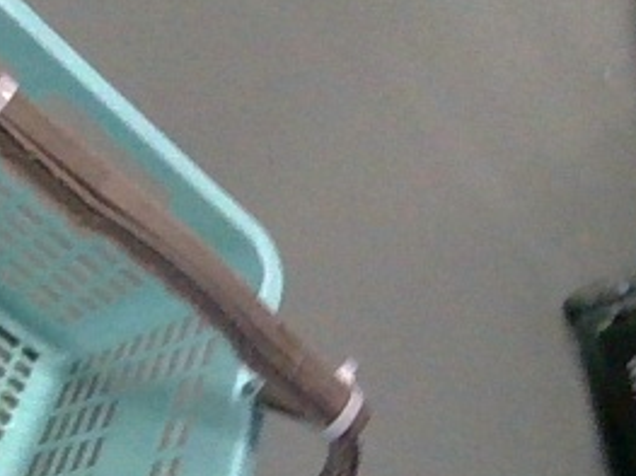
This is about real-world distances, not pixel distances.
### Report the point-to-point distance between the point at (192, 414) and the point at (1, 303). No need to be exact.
about 19 cm

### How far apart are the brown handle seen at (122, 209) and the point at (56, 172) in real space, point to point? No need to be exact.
about 3 cm

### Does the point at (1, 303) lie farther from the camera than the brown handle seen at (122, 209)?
yes

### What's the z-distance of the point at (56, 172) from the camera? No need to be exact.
about 36 cm

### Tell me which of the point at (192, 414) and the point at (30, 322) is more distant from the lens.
the point at (30, 322)

